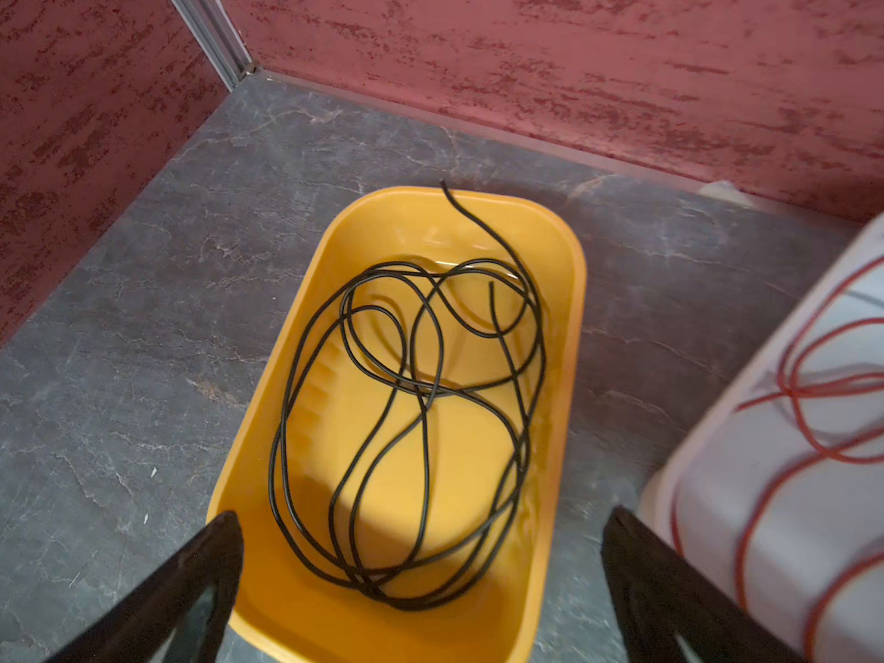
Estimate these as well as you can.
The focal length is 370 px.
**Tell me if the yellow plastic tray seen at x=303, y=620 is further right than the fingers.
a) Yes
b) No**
b

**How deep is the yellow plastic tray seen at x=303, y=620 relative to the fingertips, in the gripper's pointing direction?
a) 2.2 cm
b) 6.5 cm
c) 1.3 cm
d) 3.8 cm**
d

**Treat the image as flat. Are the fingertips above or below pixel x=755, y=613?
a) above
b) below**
a

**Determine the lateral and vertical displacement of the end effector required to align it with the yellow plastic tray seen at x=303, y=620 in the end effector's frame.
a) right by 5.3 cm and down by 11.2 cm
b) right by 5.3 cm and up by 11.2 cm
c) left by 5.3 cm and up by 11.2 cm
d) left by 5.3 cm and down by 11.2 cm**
d

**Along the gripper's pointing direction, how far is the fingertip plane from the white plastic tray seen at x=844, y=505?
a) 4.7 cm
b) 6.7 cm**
b

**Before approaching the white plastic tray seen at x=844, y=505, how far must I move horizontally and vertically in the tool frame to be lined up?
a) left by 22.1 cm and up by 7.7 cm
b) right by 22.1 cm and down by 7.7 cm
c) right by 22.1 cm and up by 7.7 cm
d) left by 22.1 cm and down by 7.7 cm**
b

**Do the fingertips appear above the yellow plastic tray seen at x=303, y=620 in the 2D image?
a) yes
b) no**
a

